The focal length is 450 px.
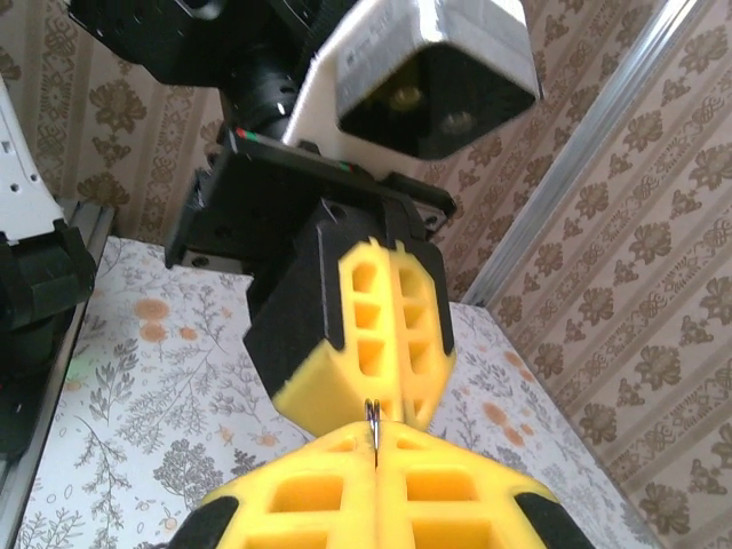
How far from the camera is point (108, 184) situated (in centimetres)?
64.7

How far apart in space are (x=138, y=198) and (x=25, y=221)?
358 millimetres

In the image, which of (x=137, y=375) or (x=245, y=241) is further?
(x=137, y=375)

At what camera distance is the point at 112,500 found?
0.358 metres

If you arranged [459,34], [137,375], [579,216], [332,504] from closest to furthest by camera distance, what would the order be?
[332,504]
[459,34]
[137,375]
[579,216]

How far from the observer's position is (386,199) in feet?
0.506

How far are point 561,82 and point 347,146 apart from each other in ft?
2.430

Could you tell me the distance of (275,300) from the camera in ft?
0.462

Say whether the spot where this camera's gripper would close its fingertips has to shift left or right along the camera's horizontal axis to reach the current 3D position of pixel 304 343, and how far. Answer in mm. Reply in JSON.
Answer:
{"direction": "left", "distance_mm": 19}

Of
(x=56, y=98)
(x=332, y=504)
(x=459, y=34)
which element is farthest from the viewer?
(x=56, y=98)

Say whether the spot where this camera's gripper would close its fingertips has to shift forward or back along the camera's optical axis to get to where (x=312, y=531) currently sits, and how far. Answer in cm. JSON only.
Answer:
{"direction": "back", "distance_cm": 3.5}

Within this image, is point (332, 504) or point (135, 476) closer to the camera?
point (332, 504)

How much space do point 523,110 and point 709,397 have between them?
2.195 ft

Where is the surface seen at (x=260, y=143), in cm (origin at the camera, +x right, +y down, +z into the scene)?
(-3.1, -3.8, 12.9)

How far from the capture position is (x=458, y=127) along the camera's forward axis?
132 millimetres

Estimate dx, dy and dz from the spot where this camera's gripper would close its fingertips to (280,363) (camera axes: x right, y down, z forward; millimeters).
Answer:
(-28, -9, 40)

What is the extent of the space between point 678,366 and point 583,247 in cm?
25.7

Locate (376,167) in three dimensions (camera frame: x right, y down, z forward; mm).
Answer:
(3, -40, 166)

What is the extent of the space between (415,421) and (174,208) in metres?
0.668

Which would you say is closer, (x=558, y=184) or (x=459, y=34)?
(x=459, y=34)

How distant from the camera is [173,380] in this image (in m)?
0.474

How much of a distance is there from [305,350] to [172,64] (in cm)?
15.4

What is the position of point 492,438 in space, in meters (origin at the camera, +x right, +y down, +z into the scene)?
(0.171, 0.228, 0.617)

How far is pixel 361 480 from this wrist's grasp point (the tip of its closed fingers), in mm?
26

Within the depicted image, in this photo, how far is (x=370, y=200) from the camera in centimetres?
15.2

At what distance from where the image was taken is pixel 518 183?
86.0cm

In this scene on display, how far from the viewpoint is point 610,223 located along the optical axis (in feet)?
2.544
